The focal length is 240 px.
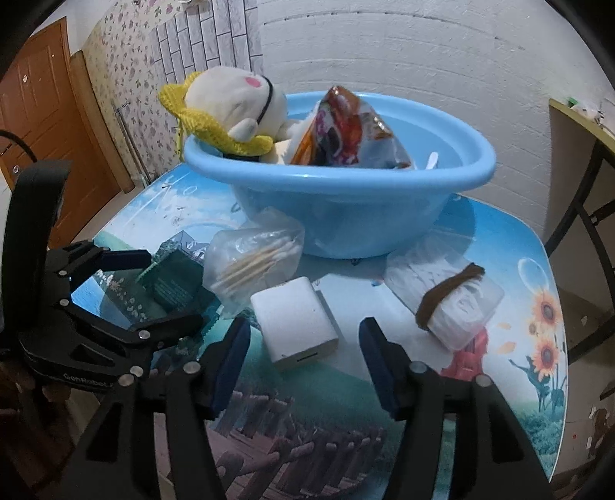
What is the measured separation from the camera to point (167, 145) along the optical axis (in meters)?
1.076

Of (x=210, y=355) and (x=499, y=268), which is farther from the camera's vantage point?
(x=499, y=268)

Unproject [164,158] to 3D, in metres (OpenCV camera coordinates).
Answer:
(-0.867, -0.621, 1.172)

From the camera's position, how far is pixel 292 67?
56.0 cm

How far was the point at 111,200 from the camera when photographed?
153.3 centimetres

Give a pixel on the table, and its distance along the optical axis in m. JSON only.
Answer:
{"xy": [339, 404], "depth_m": 0.114}

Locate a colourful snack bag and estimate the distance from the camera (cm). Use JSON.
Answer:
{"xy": [345, 130], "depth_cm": 9.4}

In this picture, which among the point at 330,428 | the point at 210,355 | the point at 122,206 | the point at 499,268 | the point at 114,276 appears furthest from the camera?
the point at 122,206

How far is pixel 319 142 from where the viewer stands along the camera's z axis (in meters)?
0.098

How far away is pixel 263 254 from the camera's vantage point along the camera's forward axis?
5.45 inches

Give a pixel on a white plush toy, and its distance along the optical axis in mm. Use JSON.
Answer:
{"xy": [235, 102], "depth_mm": 115}

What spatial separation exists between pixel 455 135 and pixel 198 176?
34.3 centimetres

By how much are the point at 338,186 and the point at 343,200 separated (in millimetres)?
27

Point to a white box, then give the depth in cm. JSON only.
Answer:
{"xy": [296, 323], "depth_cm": 12.4}

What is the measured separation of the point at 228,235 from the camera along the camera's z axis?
0.140 m

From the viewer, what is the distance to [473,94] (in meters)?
0.388

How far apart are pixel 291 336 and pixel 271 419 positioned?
0.171 feet

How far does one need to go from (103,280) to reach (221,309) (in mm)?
167

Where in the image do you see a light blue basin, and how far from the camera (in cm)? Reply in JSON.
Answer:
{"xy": [345, 192], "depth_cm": 8.8}

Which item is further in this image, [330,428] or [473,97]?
[473,97]

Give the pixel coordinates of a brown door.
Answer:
[42, 127]

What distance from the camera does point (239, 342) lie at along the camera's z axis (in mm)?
99

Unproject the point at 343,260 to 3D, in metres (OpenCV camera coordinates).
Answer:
(0.030, 0.001, 0.185)
